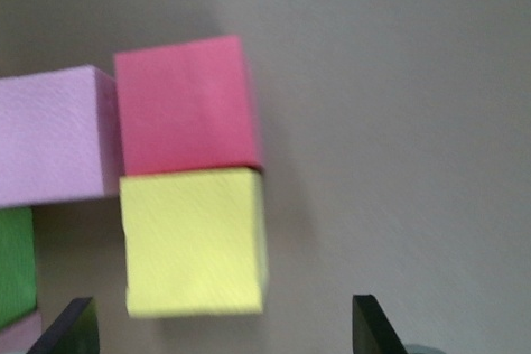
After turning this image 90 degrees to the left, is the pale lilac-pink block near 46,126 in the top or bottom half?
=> bottom
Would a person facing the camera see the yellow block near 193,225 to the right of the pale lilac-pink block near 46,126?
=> no
